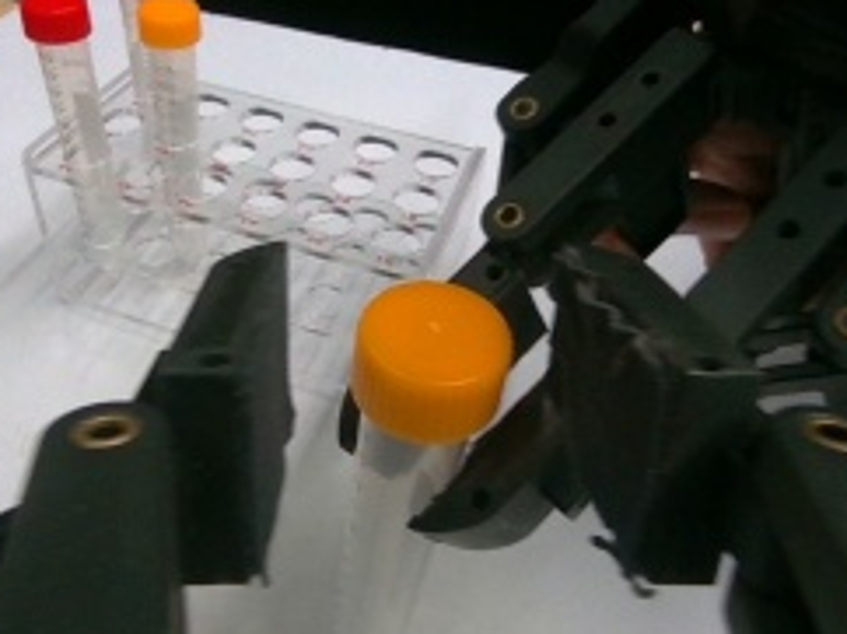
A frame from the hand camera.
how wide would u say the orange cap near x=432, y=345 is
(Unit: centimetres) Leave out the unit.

1.9

